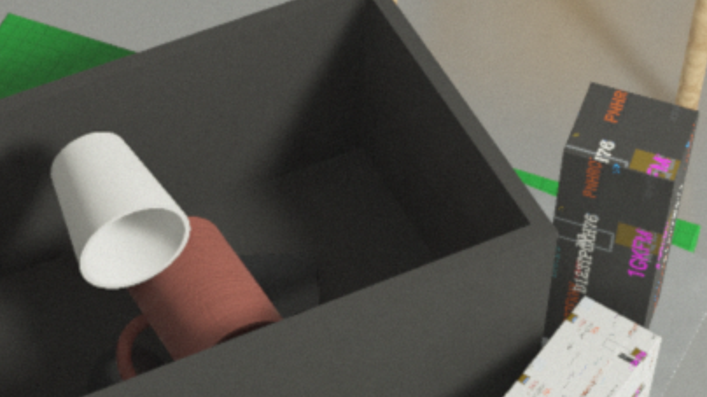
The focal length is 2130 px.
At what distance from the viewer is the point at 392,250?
1557 millimetres

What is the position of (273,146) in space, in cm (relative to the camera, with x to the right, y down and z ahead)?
(-5.9, -3.9, 157.1)

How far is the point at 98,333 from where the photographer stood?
1.505m

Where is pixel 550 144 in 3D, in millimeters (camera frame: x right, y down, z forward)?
(240, -66, 2607)

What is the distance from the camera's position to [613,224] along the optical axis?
1395 mm

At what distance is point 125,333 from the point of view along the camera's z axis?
1.420 metres

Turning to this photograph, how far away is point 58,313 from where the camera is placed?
1515mm

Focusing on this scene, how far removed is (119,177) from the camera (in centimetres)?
135.5

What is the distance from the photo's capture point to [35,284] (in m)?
1.532

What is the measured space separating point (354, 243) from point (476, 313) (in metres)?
0.199

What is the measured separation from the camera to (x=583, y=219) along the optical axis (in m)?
1.402

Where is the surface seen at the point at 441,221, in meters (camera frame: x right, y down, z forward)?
(0.063, 0.016, 1.511)

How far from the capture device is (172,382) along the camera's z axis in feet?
4.191
